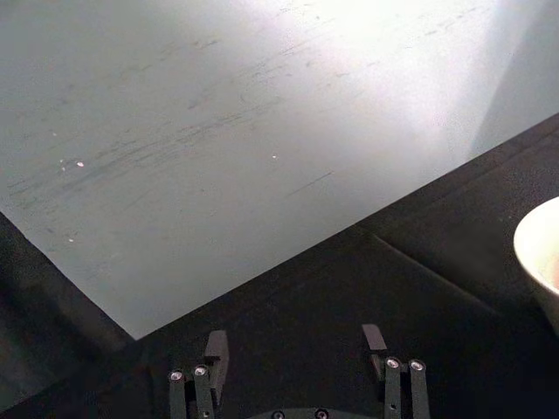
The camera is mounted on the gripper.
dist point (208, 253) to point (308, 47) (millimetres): 451
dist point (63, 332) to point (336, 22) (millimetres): 722
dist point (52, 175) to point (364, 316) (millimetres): 552
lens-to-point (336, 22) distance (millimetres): 655
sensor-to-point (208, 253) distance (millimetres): 707
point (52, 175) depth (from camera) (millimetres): 575
